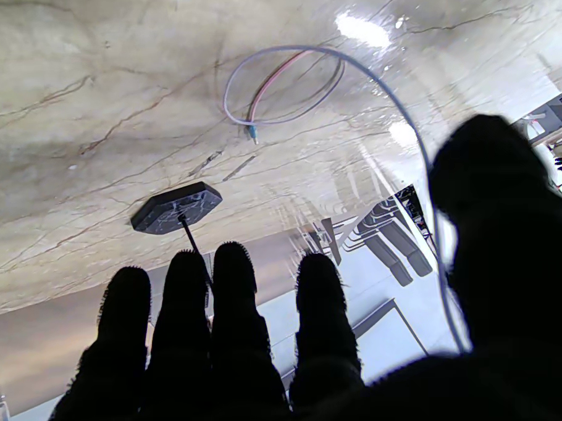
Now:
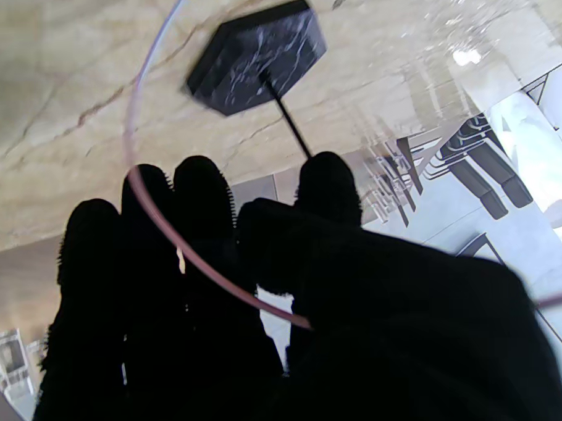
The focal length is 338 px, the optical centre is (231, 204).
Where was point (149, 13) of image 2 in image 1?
[108, 201]
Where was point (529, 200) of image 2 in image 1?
[429, 271]
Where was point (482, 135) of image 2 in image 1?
[391, 215]
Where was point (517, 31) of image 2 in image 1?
[372, 166]
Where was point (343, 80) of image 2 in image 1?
[245, 204]
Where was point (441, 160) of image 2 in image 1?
[358, 234]
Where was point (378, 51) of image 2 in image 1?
[265, 190]
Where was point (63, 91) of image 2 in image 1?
[51, 234]
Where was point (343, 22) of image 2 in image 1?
[232, 184]
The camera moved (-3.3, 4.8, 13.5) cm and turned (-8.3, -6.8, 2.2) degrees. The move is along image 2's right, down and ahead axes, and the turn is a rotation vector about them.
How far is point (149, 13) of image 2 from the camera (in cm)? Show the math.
Match in image 1: (108, 201)
Lens distortion: small
With the camera's turn undone = (108, 201) rotated by (8.3, 6.8, -2.2) degrees = (150, 156)
Shift in y = 156 - 13 = 143 px
Pixels from centre = 156 - 204 = -48 px
Depth = (focal length × move down - pixels from centre × move ahead) / shift = (338 × 4.8 - (-48) × 13.5) / 143 = (1622.4 - (-648)) / 143 = 2270.4 / 143 = 15.9 cm
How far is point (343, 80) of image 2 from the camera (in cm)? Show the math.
Match in image 1: (245, 204)
Lens distortion: small
With the camera's turn undone = (245, 204) rotated by (8.3, 6.8, -2.2) degrees = (285, 153)
Shift in y = 153 - 80 = 73 px
Pixels from centre = 153 - 204 = -51 px
Depth = (focal length × move down - pixels from centre × move ahead) / shift = (338 × 4.8 - (-51) × 13.5) / 73 = (1622.4 - (-688.5)) / 73 = 2310.9 / 73 = 31.7 cm
